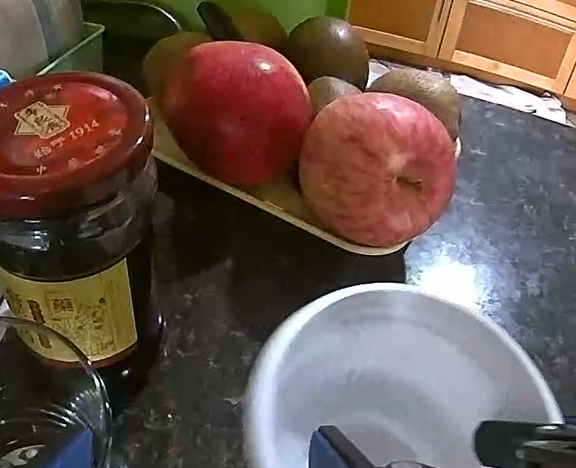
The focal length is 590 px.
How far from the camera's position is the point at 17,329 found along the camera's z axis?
0.206m

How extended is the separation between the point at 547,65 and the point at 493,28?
0.301 metres

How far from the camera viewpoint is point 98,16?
469 mm

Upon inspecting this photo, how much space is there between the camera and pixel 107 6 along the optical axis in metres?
0.464

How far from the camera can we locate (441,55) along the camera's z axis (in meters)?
2.448

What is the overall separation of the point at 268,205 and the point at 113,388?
0.433ft

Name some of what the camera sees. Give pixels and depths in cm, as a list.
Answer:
- bowl (392, 386): 23.4 cm
- red-lidded jar (64, 213): 16.1 cm

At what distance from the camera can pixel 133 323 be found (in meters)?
0.215

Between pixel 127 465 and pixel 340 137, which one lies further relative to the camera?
pixel 340 137

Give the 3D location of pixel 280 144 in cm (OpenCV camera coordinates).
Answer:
(-0.3, -4.8, 31.6)

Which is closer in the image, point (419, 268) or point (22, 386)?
point (22, 386)

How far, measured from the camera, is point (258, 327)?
11.26 inches

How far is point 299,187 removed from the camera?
1.111ft

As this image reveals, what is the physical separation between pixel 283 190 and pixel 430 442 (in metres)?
0.166

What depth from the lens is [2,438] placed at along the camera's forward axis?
193 millimetres

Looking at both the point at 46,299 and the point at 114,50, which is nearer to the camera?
the point at 46,299

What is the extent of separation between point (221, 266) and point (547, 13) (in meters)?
2.392

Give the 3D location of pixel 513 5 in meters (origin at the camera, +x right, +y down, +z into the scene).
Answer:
(0.950, -0.951, 2.208)
